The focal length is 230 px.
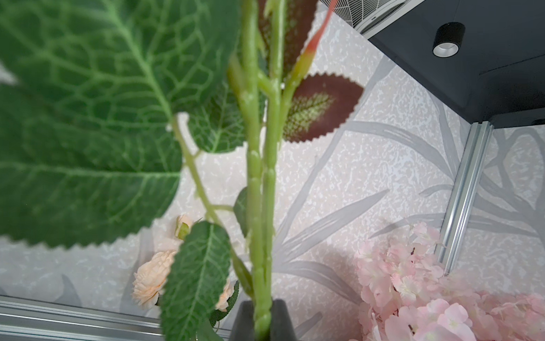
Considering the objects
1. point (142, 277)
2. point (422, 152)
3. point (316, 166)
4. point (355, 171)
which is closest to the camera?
point (142, 277)

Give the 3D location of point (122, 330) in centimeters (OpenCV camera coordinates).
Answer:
(-19.9, 19.8, 29.4)

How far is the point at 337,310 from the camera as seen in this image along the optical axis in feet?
1.555

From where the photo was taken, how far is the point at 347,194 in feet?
1.559

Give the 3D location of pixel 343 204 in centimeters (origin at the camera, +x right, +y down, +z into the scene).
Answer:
(14.0, 6.4, 47.2)

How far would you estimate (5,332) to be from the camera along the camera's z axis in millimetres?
245

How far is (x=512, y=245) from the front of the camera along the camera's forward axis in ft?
1.608

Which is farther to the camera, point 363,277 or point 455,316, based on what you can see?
point 363,277

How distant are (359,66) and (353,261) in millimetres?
365

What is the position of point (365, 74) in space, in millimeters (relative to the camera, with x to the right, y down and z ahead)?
(183, -175, 475)

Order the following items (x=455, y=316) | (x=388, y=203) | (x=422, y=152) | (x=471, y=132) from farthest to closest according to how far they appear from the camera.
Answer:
(x=471, y=132)
(x=422, y=152)
(x=388, y=203)
(x=455, y=316)

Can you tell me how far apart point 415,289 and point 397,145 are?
0.303m

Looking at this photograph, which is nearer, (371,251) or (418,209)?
(371,251)

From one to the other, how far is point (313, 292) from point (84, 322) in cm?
36.3

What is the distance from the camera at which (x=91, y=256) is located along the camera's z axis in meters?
0.308

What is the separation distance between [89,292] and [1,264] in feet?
0.331

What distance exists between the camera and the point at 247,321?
0.077m

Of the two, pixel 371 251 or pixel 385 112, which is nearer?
pixel 371 251

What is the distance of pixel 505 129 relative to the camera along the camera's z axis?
56.9 cm

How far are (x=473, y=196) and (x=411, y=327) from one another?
0.514m

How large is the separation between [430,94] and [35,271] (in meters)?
0.767

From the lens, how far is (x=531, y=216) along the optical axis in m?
0.480

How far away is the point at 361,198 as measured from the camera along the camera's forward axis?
489 mm
